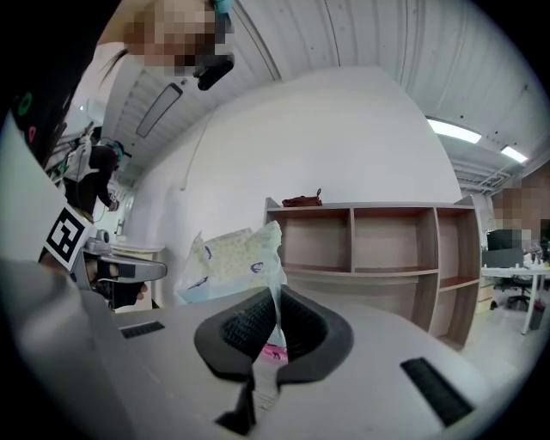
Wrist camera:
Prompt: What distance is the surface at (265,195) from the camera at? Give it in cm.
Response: 79.9 cm from the camera.

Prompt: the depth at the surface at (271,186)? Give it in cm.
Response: Its depth is about 79.8 cm.

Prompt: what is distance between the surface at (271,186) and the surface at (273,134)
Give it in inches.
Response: roughly 18.3 in

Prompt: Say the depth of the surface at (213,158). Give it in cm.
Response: It's 116.8 cm away.

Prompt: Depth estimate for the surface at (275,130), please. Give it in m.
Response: 0.911 m or so.

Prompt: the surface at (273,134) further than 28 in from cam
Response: yes

